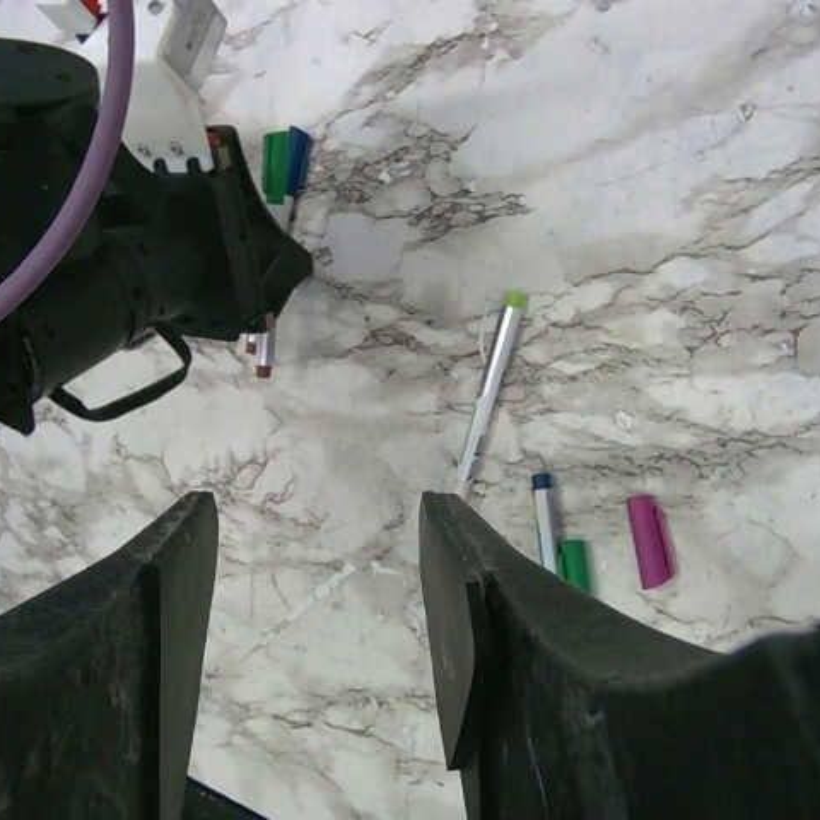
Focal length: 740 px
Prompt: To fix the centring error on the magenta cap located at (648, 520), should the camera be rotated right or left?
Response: right

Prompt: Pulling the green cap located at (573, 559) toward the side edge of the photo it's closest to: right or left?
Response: right

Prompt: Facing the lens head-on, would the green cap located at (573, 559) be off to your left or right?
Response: left

